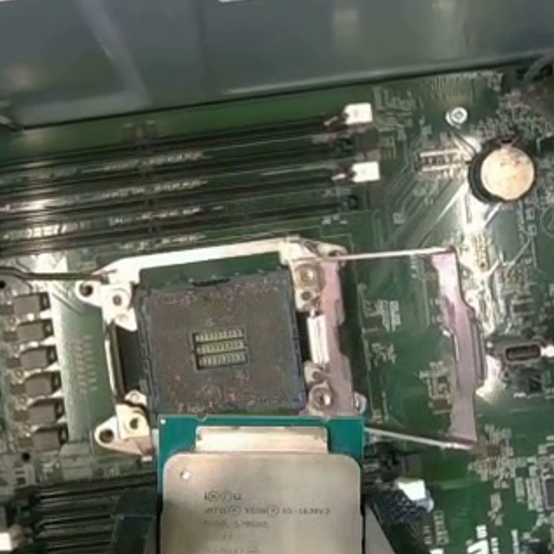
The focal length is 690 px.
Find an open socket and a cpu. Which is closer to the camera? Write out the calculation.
Open socket: at (219, 348), depth: about 26.1 cm
Cpu: at (261, 540), depth: about 14.3 cm
Depths: 14.3 < 26.1
Closer to the camera: cpu
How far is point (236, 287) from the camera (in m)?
0.26
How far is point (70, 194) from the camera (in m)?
0.26
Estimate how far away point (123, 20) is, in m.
0.16
